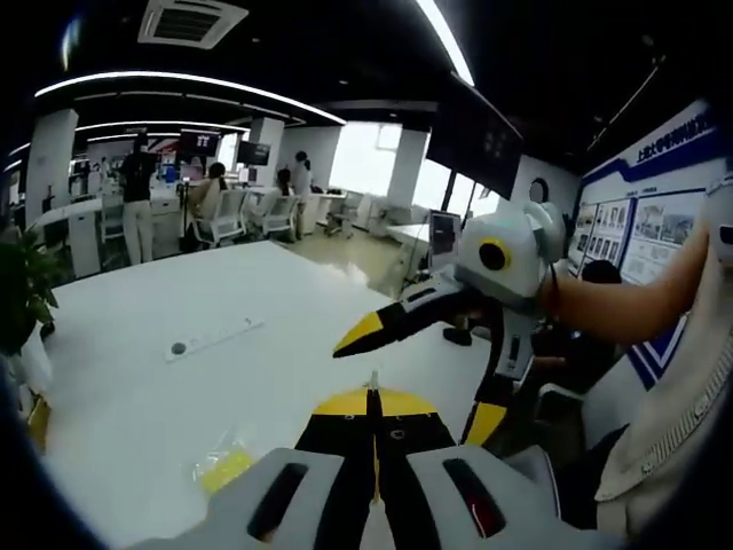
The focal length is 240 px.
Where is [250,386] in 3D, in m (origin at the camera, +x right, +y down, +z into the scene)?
(-0.238, 0.220, 0.398)

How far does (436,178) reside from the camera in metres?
4.52

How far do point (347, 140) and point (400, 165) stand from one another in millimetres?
1568

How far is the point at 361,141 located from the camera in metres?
5.08

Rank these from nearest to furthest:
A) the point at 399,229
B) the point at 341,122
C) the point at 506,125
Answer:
the point at 506,125 < the point at 399,229 < the point at 341,122

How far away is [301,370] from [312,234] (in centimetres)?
431.9

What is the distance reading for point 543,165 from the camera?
3283 millimetres

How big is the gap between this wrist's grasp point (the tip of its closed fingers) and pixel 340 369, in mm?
428

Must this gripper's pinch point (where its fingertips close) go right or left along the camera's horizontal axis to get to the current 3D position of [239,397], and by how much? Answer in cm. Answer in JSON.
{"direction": "left", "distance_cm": 24.6}

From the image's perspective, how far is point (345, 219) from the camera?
4.78 meters

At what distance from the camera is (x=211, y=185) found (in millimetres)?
2048

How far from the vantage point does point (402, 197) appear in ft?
16.10

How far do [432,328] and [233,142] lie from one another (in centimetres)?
714.2

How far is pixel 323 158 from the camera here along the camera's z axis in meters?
5.60

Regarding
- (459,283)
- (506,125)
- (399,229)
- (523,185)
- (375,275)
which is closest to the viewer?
(459,283)

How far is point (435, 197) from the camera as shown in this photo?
4.61 m

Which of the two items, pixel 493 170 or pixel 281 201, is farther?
pixel 281 201

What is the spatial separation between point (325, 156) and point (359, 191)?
1447 mm

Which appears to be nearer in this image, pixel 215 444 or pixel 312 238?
pixel 215 444

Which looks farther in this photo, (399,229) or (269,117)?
(269,117)

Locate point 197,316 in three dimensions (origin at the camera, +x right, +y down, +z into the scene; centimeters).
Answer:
(-47.4, 11.5, 53.0)

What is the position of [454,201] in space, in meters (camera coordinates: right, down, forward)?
(1.645, -1.465, 4.473)

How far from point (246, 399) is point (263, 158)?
12.385 ft

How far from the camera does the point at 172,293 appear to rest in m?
0.58

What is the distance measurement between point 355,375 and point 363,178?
17.375 ft

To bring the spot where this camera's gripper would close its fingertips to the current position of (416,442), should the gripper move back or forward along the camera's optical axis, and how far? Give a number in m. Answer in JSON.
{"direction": "back", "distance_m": 0.065}

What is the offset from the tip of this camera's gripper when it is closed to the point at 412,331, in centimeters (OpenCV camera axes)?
(3.9, -0.1, 8.0)
